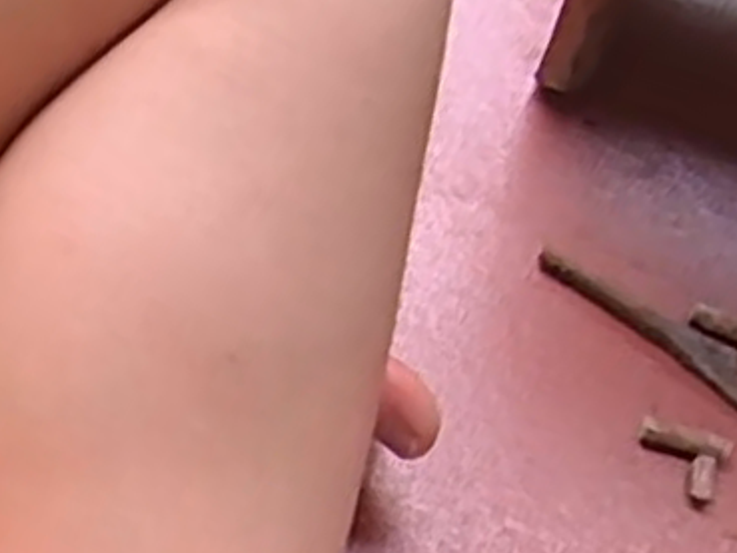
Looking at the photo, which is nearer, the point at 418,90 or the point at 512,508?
the point at 418,90

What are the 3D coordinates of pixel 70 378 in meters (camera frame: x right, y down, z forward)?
(-0.067, 0.023, 0.281)

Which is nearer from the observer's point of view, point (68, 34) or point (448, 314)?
point (68, 34)

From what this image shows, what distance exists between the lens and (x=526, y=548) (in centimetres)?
42.0

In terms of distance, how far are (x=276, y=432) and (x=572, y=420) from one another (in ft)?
0.598

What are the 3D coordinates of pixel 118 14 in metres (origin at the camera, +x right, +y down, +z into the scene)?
(-0.062, -0.065, 0.311)

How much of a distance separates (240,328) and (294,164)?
4.1cm

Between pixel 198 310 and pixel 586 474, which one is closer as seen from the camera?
pixel 198 310

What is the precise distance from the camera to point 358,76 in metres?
0.305

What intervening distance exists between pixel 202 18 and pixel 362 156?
0.051 metres

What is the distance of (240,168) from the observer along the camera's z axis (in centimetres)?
29.2

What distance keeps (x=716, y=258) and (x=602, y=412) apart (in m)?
0.096

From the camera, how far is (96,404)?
0.279 m

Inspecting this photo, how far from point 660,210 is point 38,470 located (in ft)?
1.049

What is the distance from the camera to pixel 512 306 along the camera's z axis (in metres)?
0.482

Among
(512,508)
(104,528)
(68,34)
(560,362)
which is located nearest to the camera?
(104,528)

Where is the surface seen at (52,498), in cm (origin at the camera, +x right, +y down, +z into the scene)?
(-7.1, 5.0, 28.0)

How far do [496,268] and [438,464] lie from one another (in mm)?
93

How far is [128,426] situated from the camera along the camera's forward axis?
0.280 metres

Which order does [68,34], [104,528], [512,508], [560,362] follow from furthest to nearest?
[560,362]
[512,508]
[68,34]
[104,528]

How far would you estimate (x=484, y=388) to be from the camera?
45.5cm

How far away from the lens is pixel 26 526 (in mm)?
282

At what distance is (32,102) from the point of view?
0.316m
